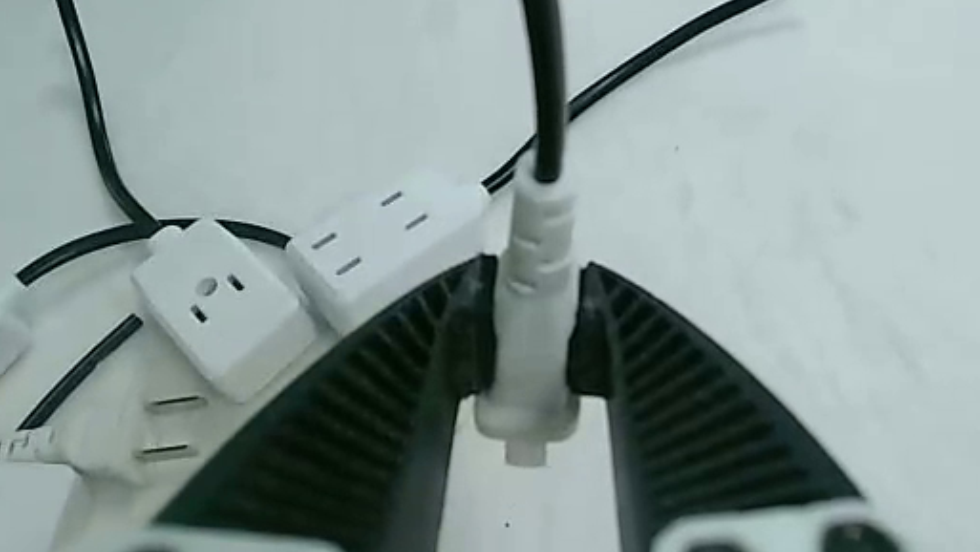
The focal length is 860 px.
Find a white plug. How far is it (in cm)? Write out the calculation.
Location: (388, 241)
Endpoints: (305, 293), (478, 187)
Apparent span = √((478 − 305)² + (293 − 187)²) = 203 px
Real span ≈ 5.7 cm
Depth = focal length × real span / apparent span = 860 × 5.7 / 203 = 24.1 cm
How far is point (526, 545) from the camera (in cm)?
20.8
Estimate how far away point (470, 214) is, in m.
0.250
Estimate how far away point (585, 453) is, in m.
0.219
